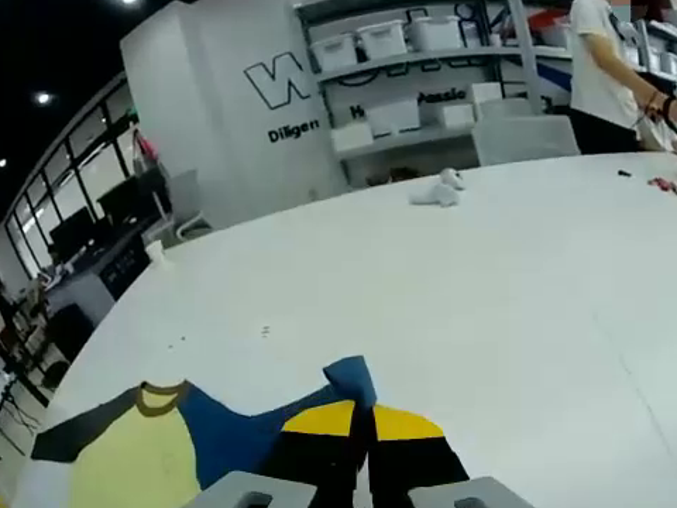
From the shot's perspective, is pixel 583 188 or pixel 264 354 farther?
pixel 583 188

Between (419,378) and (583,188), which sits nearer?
(419,378)

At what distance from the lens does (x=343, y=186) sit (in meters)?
2.618

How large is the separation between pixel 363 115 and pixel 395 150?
0.416 meters

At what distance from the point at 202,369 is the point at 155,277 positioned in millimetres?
606

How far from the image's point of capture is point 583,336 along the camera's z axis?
274 millimetres

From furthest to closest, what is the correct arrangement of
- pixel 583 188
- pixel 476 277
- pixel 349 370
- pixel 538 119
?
pixel 538 119 > pixel 583 188 > pixel 476 277 > pixel 349 370

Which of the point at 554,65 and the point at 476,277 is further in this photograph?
the point at 554,65

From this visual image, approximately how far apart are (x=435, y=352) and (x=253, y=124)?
2.564 metres

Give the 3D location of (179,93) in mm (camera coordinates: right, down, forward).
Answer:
(-1374, -1372, 2026)

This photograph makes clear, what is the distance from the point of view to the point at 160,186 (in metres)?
2.303

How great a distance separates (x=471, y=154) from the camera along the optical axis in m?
2.264

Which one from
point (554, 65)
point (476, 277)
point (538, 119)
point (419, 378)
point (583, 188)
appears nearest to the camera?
point (419, 378)

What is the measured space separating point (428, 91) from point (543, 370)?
2494 millimetres

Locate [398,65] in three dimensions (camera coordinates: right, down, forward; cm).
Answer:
(45.6, -153.5, 204.2)

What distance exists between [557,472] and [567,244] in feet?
1.346

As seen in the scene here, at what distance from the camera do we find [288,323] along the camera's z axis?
487 millimetres

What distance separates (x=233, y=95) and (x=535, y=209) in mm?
2547

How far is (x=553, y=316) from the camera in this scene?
32.1 cm

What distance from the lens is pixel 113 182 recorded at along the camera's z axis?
3.103 metres

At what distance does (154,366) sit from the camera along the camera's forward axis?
479 millimetres

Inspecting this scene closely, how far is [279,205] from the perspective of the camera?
8.978ft

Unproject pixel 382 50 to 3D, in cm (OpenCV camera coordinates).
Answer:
(25.6, -129.9, 156.2)
